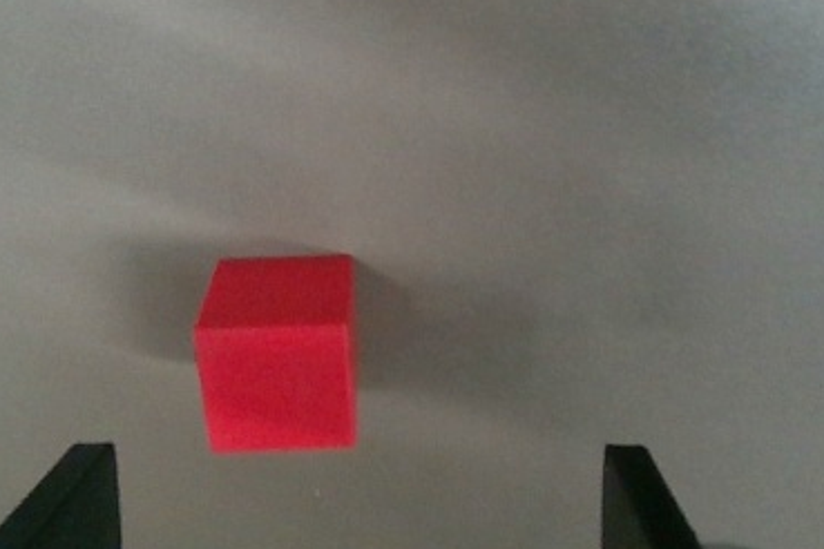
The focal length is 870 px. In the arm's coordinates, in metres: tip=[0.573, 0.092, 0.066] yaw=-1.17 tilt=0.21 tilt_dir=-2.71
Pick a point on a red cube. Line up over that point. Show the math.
Red cube: at (278, 355)
Where the gripper would land: (375, 327)
Gap right in the image ≈ -0.020 m
Gap up in the image ≈ 0.012 m (as if seen from straight overhead; perspective puts the point's pixel below the landing spot)
Image right, in the arm's axes = (cos(yaw), sin(yaw)) = (cos(-1.17), sin(-1.17)) = (0.390, -0.921)
Image up, in the arm's axes = (-sin(yaw), cos(yaw)) = (0.921, 0.390)
Move = gap right × image right + gap up × image up = -0.020 × (0.390, -0.921) + 0.012 × (0.921, 0.390) = (0.003, 0.023) m
Target = tip + move = (0.573, 0.092) + (0.003, 0.023) = (0.576, 0.115) m
Length of the move = √(0.003² + 0.023²) = 0.023 m
Lined up before moving (within 0.02 m)? 0.023 ≥ 0.02, so no
